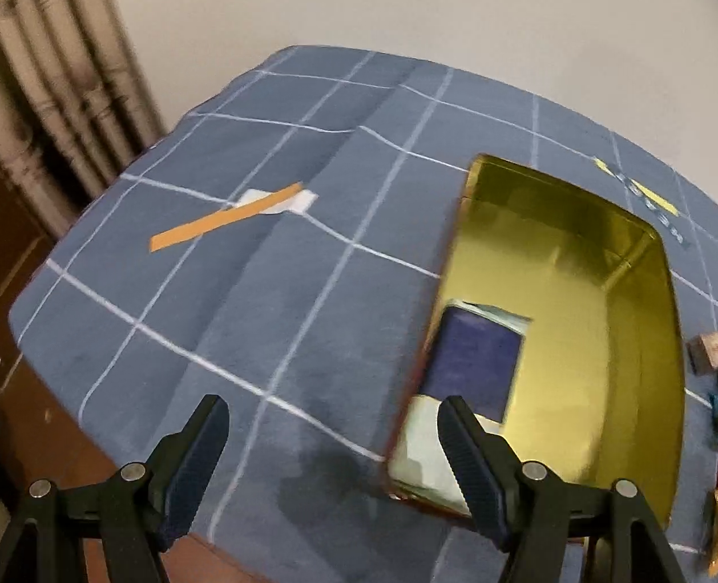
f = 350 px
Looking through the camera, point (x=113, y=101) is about 25.2 in away.
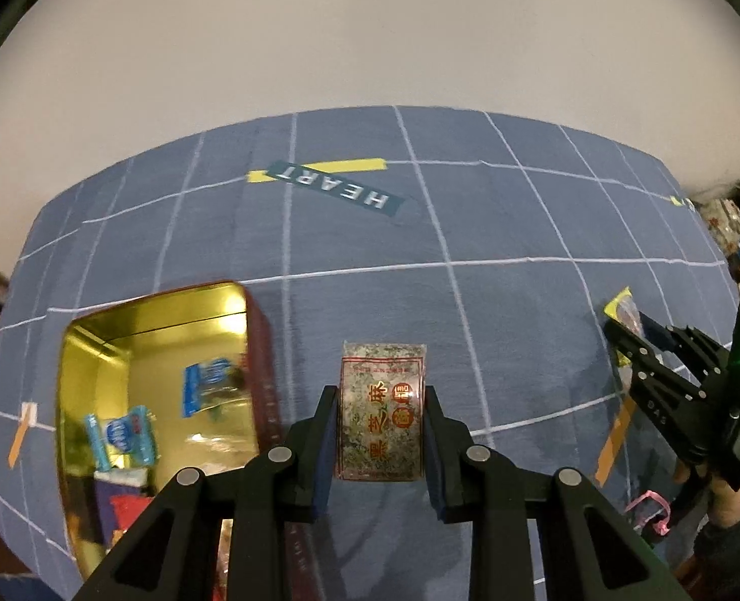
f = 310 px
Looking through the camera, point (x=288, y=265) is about 9.3 in away.
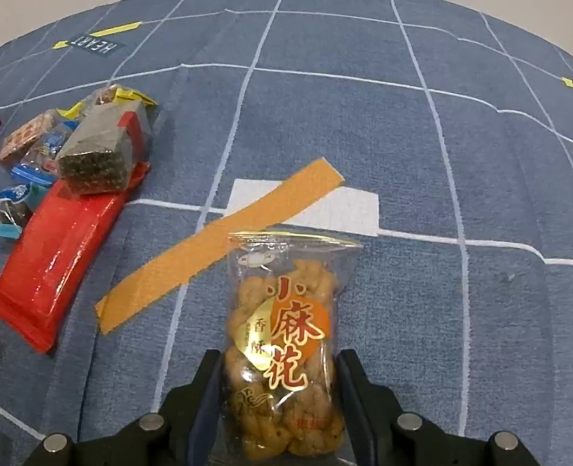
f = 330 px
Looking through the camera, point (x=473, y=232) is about 5.9 in away.
